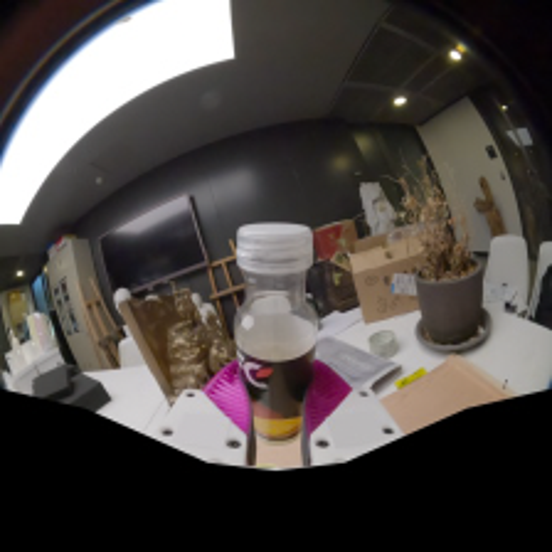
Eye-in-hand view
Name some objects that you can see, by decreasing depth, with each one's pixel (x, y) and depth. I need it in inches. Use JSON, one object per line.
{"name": "wall-mounted television", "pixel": [161, 245], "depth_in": 88.0}
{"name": "cardboard box", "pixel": [373, 267], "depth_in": 29.3}
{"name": "small glass bowl", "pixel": [383, 343], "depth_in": 22.9}
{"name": "gold statue", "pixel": [195, 348], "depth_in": 22.6}
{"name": "grey booklet", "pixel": [358, 368], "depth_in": 20.4}

